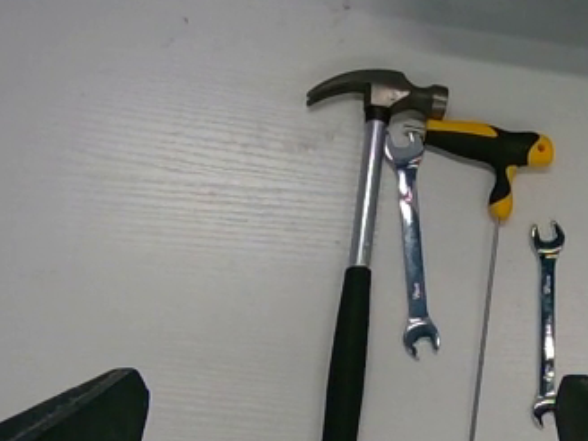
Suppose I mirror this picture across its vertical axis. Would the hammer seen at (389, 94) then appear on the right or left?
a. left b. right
a

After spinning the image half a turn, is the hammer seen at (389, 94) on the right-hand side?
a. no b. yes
a

